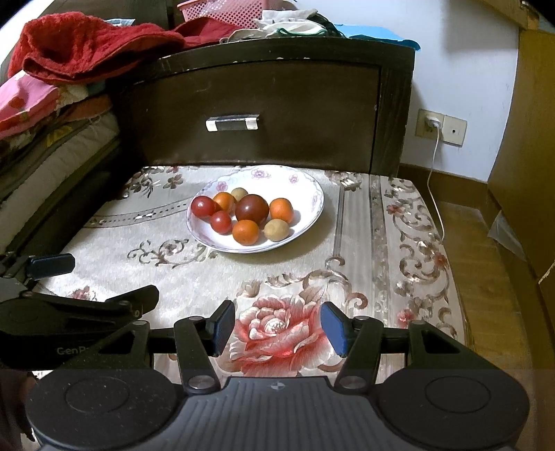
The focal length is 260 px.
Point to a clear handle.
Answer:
(231,122)

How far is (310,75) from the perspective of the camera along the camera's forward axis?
30.3cm

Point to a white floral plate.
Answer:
(305, 222)

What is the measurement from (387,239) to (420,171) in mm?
585

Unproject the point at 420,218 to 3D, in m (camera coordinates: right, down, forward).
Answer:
(0.196, -0.036, 0.318)

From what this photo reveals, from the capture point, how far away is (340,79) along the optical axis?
11.69 inches

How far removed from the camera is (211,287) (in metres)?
0.274

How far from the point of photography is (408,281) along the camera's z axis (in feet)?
0.821

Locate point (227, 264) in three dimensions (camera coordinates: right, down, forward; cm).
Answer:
(-6.1, 2.3, 29.6)

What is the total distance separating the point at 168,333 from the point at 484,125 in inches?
36.00

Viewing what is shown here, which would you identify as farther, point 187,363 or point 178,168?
point 178,168

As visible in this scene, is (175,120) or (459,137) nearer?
(175,120)

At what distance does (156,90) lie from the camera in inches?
14.00

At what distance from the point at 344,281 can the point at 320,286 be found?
0.027 m

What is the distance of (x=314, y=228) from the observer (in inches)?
12.78

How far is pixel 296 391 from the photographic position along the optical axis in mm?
53

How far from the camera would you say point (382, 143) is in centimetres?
34.8

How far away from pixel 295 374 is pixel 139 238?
286mm

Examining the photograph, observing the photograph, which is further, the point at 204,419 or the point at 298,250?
the point at 298,250
